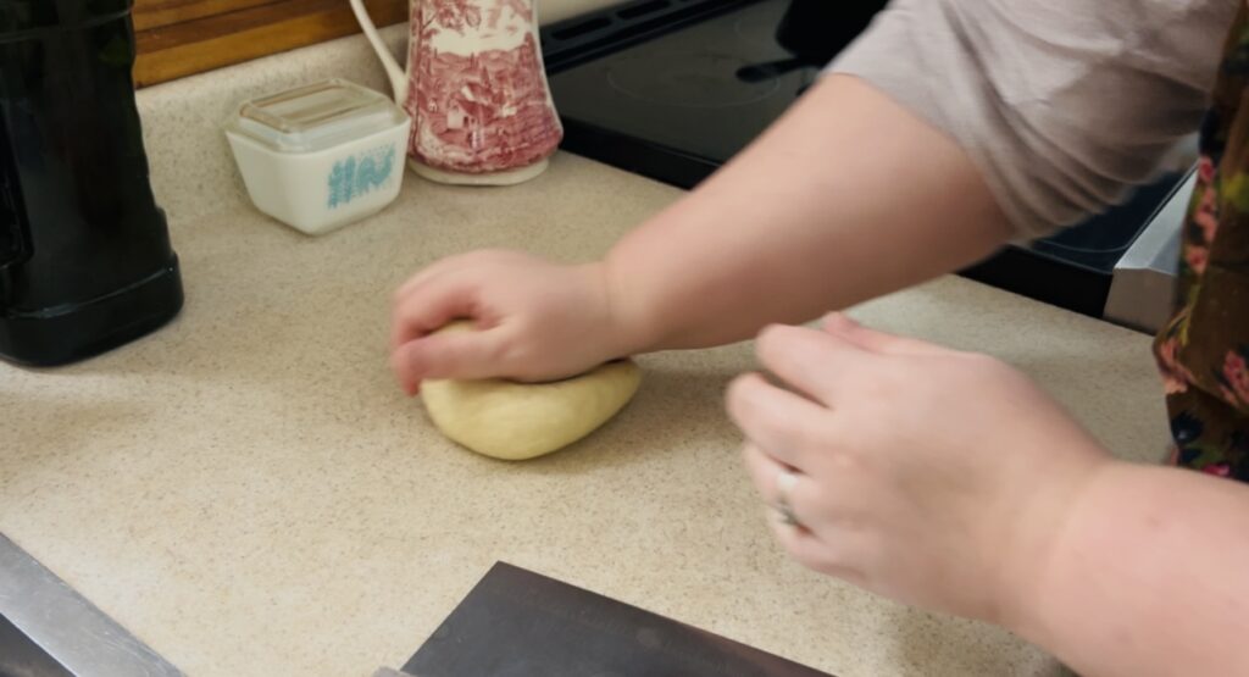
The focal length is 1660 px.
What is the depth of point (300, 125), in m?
1.133
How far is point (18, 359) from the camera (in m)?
0.975
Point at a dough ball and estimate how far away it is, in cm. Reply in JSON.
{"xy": [528, 409], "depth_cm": 91.4}
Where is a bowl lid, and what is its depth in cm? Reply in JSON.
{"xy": [316, 116], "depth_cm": 114.5}
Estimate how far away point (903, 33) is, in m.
0.952
